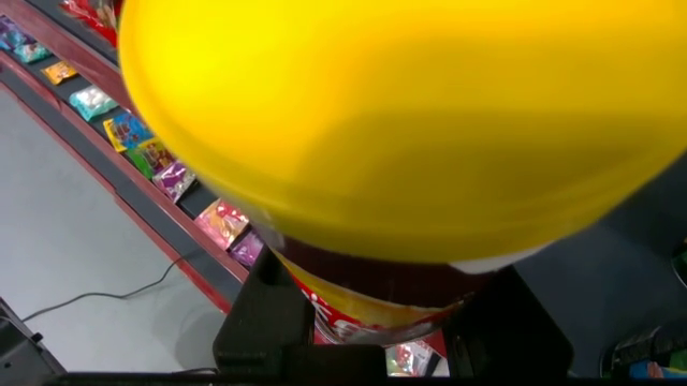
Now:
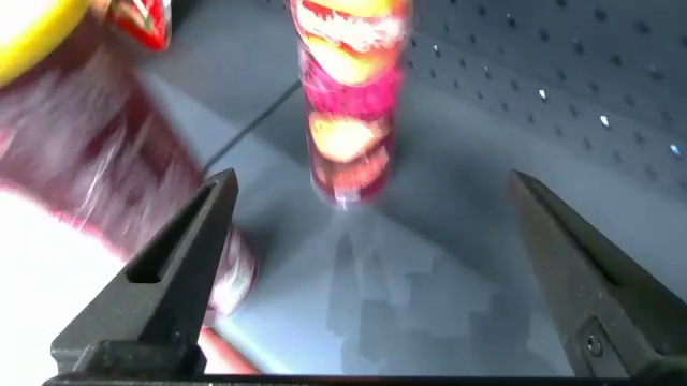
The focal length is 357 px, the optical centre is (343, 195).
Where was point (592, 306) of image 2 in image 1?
on the gripper
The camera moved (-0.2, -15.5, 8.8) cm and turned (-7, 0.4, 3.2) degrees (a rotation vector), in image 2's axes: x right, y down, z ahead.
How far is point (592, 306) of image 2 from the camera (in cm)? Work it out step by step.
In image 1: it moves with the camera, so can't triangulate
Depth ≈ 8.1 cm
